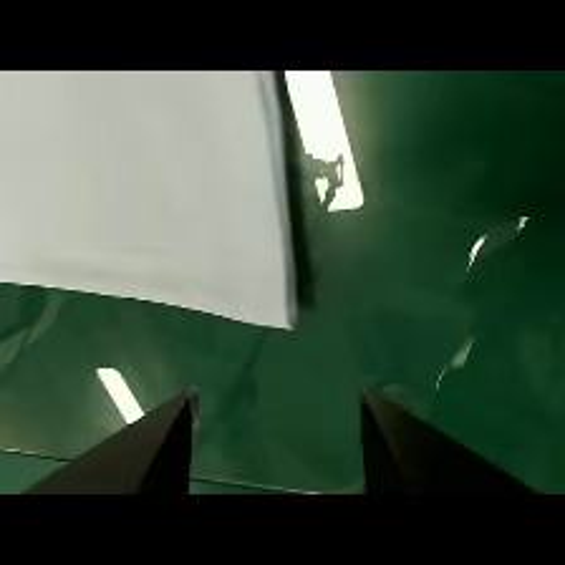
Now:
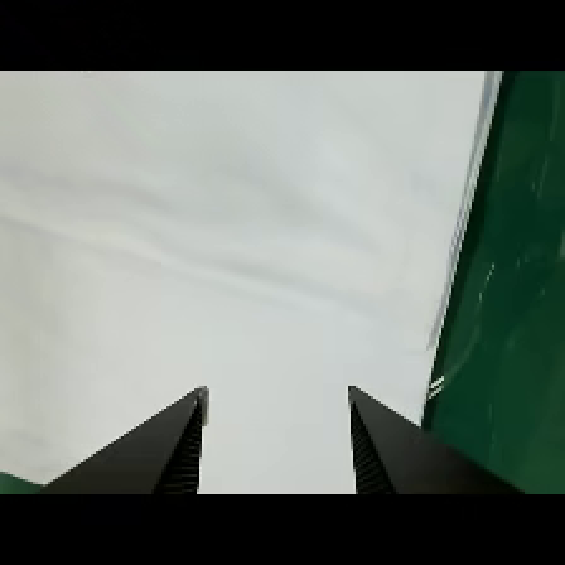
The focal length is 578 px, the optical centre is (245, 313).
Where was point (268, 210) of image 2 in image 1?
out of view
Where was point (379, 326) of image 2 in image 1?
out of view
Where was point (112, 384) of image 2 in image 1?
out of view
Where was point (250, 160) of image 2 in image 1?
out of view
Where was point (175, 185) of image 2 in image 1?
out of view
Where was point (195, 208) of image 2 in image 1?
out of view
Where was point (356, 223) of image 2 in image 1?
out of view
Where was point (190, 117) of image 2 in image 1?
out of view
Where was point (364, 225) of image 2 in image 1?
out of view
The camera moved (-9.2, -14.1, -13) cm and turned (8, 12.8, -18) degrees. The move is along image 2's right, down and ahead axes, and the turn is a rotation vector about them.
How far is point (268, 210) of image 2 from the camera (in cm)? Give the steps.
Same point in image 1: out of view, so can't triangulate
Depth by eye ~ 28.8 cm
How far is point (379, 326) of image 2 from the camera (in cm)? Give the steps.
Same point in image 1: out of view, so can't triangulate
Depth by eye ~ 28.9 cm
